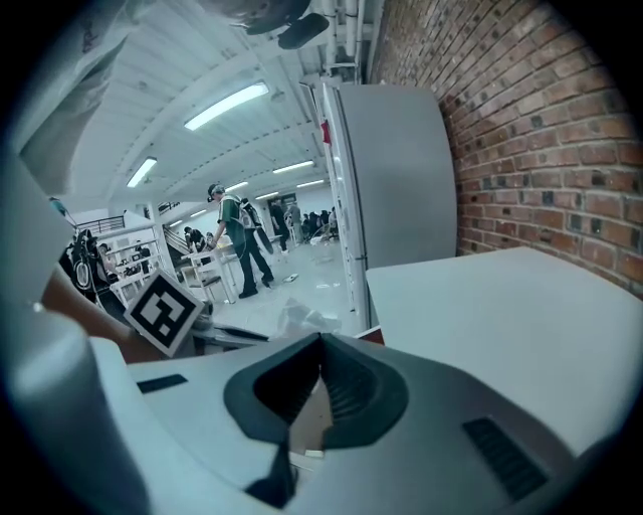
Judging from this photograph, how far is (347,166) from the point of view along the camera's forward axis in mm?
562

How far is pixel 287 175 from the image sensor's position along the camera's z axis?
12.817 ft

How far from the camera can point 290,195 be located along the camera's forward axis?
4.082 meters

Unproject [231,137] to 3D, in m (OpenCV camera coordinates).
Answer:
(-1.895, -2.542, 2.323)

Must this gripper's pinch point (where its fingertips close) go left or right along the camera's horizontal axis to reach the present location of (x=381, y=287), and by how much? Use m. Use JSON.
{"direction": "right", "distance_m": 0.130}

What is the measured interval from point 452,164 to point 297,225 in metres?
3.610

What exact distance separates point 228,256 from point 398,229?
2.381 metres

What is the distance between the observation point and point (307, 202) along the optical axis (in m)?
4.126

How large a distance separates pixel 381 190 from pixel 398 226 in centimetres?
17.6

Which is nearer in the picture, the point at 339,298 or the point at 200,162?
the point at 339,298

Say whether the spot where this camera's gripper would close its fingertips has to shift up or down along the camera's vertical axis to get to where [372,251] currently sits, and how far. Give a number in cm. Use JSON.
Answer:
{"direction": "up", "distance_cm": 9.2}

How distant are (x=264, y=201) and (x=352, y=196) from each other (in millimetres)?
4248

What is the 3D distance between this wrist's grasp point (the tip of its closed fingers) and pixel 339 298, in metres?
1.721

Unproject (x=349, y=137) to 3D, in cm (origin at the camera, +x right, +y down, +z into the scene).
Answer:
(10.7, -51.6, 52.7)

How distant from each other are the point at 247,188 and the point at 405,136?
473.9 centimetres

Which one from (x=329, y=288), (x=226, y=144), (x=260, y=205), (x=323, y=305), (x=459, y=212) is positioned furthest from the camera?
(x=260, y=205)

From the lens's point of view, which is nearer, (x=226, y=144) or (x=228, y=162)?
(x=226, y=144)

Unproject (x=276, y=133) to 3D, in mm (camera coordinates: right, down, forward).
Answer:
(-1026, -2799, 2675)

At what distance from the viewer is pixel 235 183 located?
12.820ft

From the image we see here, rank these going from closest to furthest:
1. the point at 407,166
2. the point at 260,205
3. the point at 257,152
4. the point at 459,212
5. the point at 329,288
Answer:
the point at 407,166 → the point at 459,212 → the point at 329,288 → the point at 257,152 → the point at 260,205

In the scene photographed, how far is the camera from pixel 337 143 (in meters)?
0.551

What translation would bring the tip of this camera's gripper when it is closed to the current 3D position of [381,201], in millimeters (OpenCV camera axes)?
(255, -305, 495)

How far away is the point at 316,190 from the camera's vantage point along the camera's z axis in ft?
13.253

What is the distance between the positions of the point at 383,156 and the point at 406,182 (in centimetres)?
15.0

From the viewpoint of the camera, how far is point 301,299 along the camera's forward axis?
6.158ft

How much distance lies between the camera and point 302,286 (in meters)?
2.232

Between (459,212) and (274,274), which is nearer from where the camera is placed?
(459,212)
